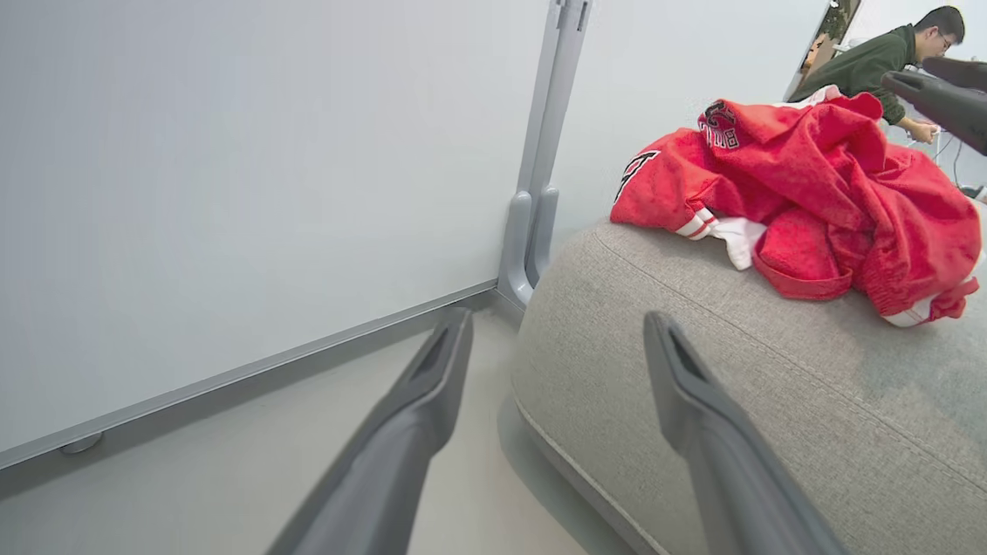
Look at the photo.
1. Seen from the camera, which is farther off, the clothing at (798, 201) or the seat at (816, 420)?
clothing
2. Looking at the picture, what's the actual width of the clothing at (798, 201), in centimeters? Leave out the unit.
15.6
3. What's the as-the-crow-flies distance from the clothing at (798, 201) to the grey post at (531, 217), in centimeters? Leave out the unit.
45.9
